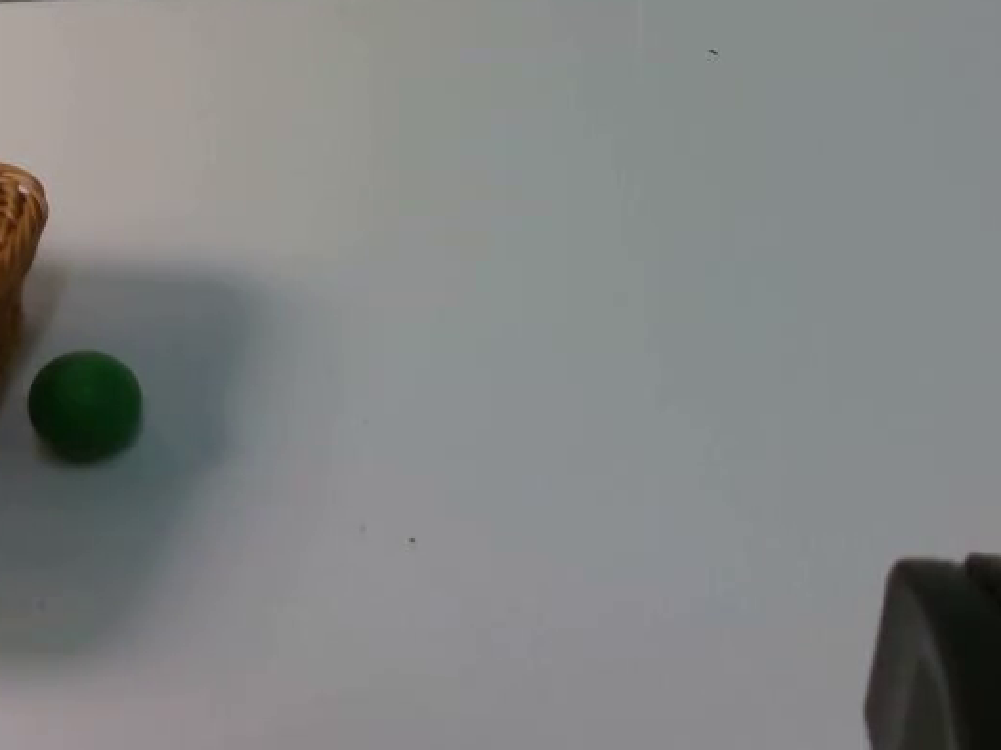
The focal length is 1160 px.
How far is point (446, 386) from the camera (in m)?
0.514
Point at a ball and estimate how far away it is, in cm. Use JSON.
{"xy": [85, 403], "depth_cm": 47.2}
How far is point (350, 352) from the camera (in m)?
0.530
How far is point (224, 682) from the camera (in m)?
0.420
